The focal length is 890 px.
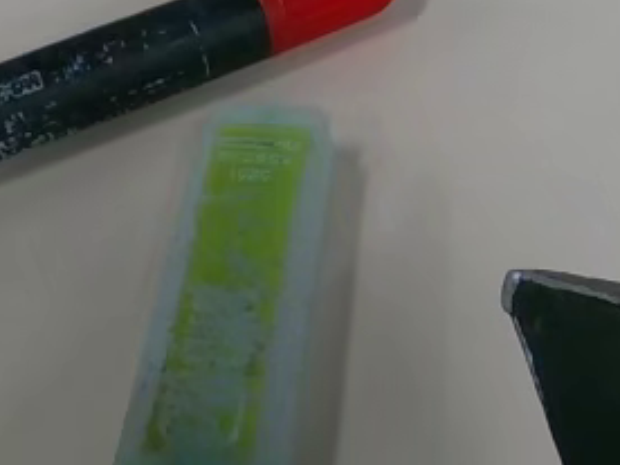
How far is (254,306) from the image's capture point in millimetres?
143

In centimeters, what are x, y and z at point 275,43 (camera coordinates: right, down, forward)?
(-0.8, -4.0, 18.8)

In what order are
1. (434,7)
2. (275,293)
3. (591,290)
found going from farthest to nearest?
(434,7), (275,293), (591,290)

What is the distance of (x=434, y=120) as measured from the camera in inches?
7.19

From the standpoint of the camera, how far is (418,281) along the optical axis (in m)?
0.163

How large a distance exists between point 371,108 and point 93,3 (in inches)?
2.87

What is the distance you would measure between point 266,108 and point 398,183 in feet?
0.104

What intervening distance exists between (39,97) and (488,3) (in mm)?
99

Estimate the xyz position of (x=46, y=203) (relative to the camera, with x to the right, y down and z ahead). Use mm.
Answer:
(-53, -6, 173)

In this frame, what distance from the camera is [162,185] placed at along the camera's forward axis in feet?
0.575

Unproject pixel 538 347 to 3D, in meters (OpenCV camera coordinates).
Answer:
(0.025, 0.013, 0.104)

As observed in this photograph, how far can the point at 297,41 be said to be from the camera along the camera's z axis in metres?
0.191

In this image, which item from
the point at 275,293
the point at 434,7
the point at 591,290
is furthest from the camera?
the point at 434,7

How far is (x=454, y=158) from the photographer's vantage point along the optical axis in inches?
6.98

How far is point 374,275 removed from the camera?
164 mm

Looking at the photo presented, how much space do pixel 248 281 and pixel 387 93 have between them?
0.061m

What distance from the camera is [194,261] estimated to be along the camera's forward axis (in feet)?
0.483

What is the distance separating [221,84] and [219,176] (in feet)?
0.129

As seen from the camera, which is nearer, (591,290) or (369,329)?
(591,290)

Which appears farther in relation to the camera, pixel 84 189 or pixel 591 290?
pixel 84 189

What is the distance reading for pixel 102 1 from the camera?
205mm

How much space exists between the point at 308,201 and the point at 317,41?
0.053 m
